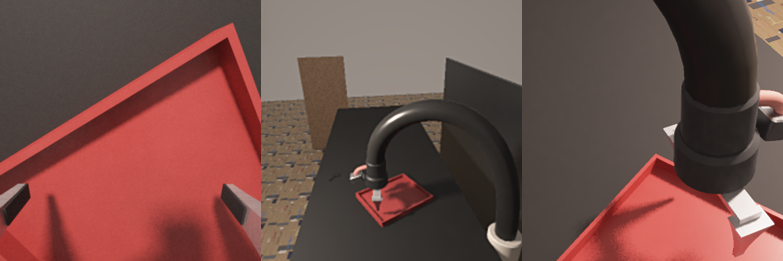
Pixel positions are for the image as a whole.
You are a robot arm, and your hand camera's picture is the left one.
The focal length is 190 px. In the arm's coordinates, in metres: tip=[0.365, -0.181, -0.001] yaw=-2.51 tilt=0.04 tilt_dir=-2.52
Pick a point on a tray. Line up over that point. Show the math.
Tray: at (146, 167)
Where the gripper would land: (125, 171)
Gap right in the image: about 0.013 m
Gap up in the image: about 0.001 m
Image right, in the arm's axes = (cos(yaw), sin(yaw)) = (cos(-2.51), sin(-2.51)) = (-0.807, -0.590)
Image up, in the arm's axes = (-sin(yaw), cos(yaw)) = (0.590, -0.807)
Move = gap right * image right + gap up * image up = 0.013 * (-0.807, -0.590) + 0.001 * (0.590, -0.807) = (-0.010, -0.008) m
Target = tip + move = (0.365, -0.181) + (-0.010, -0.008) = (0.355, -0.189) m
Length of the move = sqrt((-0.010)^2 + (-0.008)^2) = 0.013 m
Lined up already (within 0.02 m)? 0.013 < 0.02, so yes
